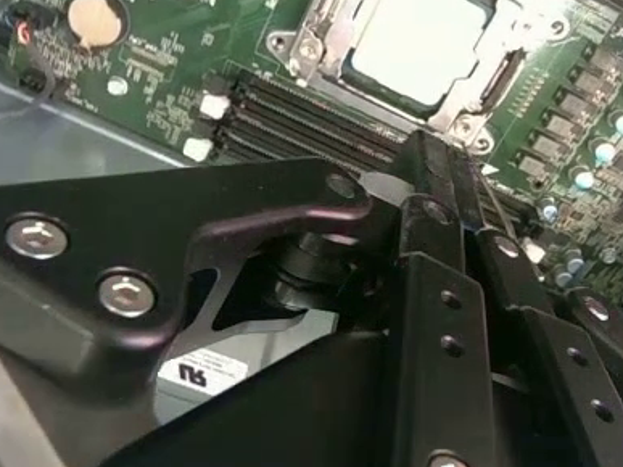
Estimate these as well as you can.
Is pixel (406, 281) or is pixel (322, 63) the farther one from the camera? pixel (322, 63)
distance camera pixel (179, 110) about 27.5 cm
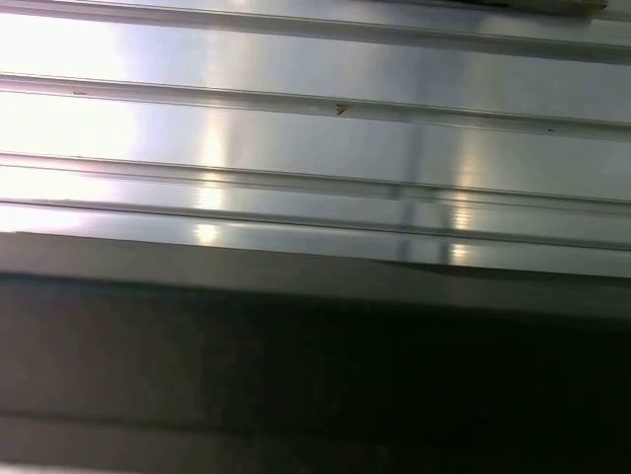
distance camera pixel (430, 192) about 20.9 cm
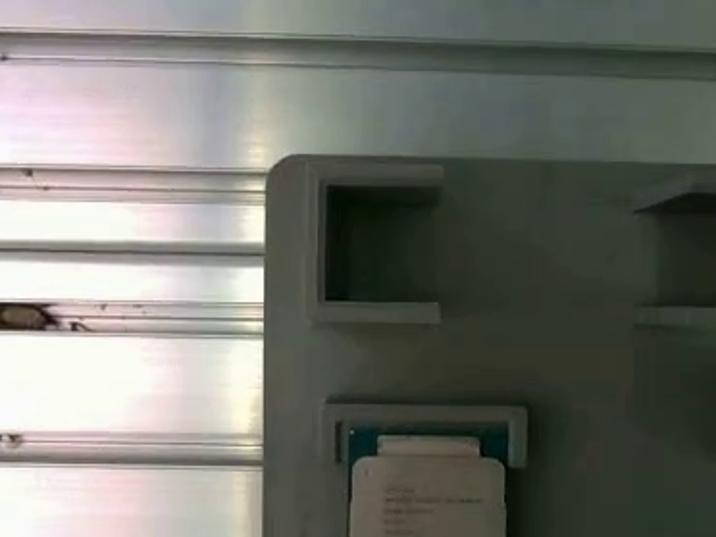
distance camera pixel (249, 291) about 22.9 cm
